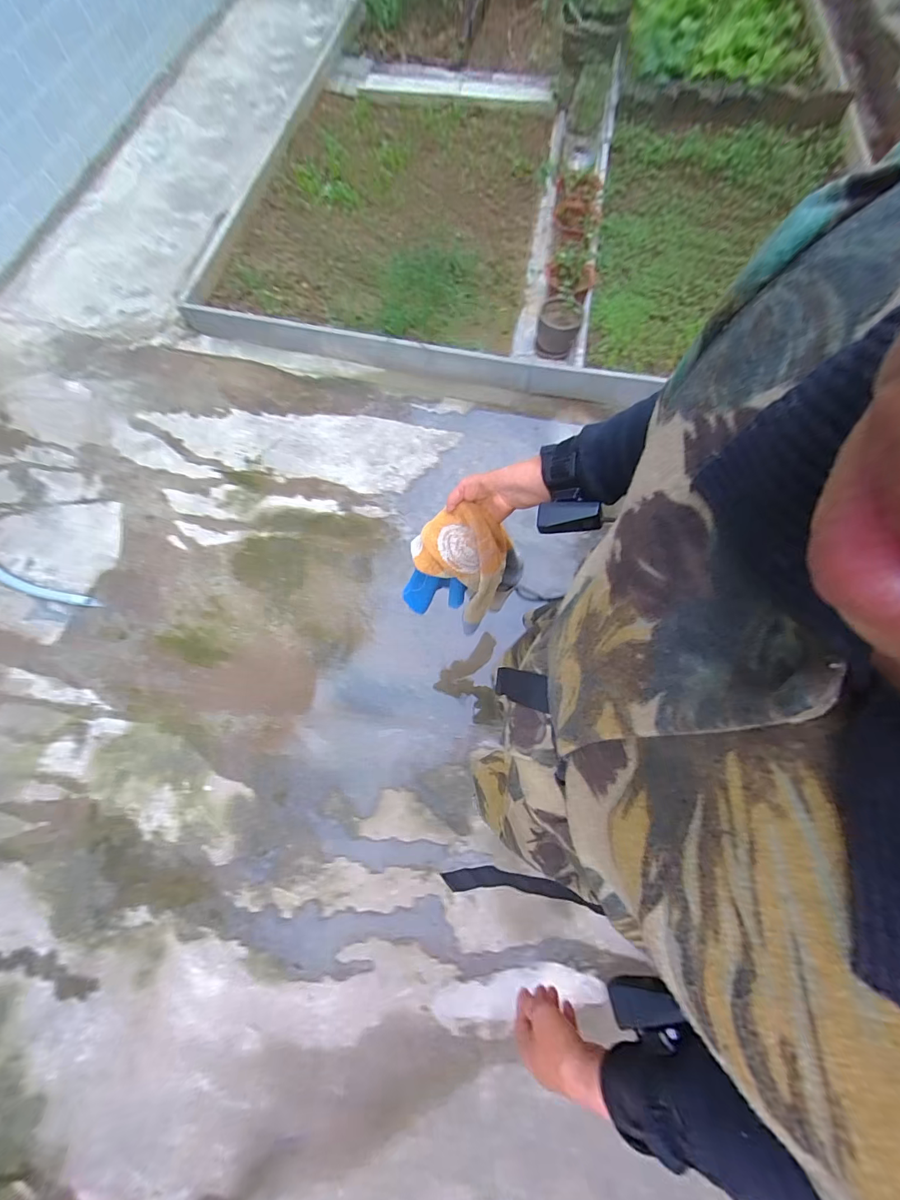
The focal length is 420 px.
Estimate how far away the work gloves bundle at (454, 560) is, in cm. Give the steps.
Edge pixels: (466, 503), (466, 633)
True size ≈ 22.0 cm
Size in pixels = 633 - 503 = 130 px
Depth = focal length × true size / size in pixels = 420 × 22.0 / 130 = 71.1 cm
